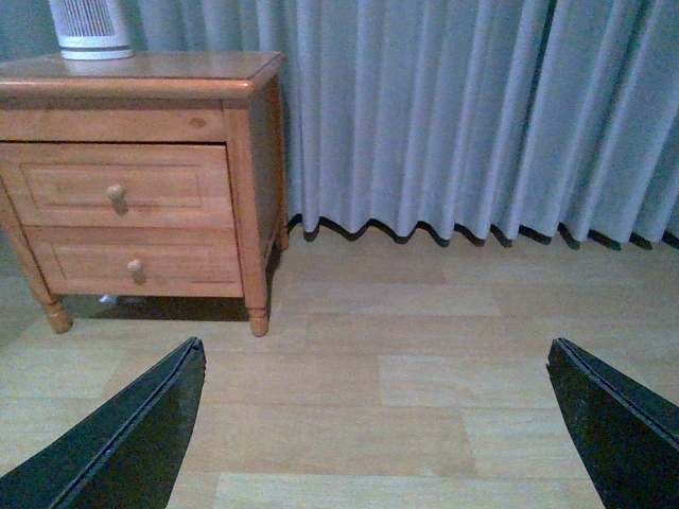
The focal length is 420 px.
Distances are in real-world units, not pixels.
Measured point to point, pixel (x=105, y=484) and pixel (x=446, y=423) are seventy-three centimetres apart.
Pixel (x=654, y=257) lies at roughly one hundred eighteen centimetres from the camera.
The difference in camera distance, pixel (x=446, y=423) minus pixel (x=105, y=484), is sixty-five centimetres.
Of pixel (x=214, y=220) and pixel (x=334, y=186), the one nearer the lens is pixel (x=214, y=220).
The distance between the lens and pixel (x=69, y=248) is seventy-three centimetres.
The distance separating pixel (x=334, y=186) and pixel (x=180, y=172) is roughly fifty-two centimetres.
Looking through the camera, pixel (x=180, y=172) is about sixty-seven centimetres away.
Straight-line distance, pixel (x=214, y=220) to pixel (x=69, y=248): twenty-seven centimetres.
